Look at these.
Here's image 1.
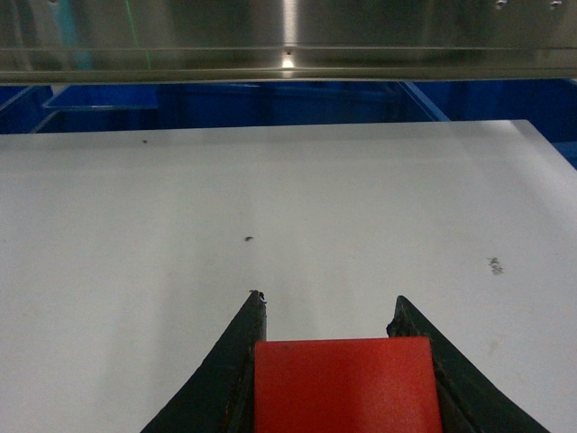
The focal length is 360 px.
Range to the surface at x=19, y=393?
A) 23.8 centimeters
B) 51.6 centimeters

A

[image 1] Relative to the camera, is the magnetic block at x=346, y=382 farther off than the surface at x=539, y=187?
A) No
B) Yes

A

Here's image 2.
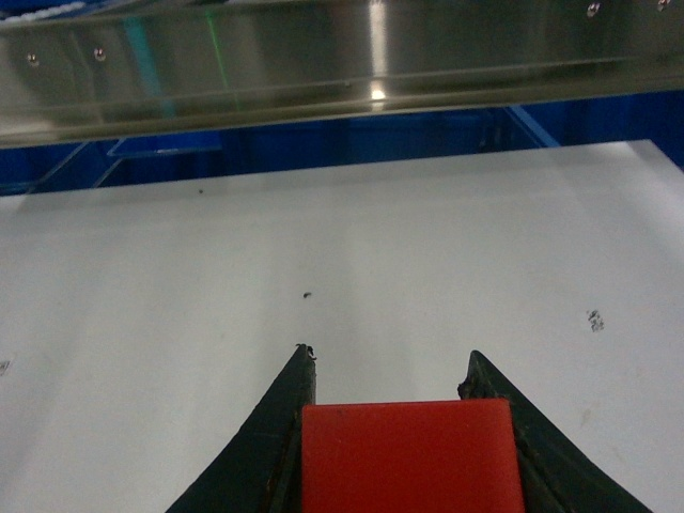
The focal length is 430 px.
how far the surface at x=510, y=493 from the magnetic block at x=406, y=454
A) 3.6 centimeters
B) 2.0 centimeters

B

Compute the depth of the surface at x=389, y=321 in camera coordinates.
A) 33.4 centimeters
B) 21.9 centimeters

A

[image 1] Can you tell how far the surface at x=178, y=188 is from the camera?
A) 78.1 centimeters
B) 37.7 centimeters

B

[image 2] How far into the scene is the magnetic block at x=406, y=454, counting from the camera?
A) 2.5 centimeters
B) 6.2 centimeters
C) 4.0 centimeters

B

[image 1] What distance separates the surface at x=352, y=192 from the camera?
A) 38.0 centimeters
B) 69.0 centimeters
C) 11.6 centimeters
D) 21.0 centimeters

A

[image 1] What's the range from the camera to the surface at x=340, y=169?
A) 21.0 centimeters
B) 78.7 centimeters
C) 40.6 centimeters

C

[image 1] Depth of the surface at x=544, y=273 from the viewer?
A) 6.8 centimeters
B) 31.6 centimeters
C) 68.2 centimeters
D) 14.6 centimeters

B

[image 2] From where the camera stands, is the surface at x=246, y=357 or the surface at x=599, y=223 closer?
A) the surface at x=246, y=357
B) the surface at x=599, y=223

A

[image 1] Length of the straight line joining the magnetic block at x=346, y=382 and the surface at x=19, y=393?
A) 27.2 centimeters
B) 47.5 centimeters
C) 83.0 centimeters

A

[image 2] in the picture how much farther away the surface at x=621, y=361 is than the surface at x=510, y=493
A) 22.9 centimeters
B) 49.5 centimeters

A

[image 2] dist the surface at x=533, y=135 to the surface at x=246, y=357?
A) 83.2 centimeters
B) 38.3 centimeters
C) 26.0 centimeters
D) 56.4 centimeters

D

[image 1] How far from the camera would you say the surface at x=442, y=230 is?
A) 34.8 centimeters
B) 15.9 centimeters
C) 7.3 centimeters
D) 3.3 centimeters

A

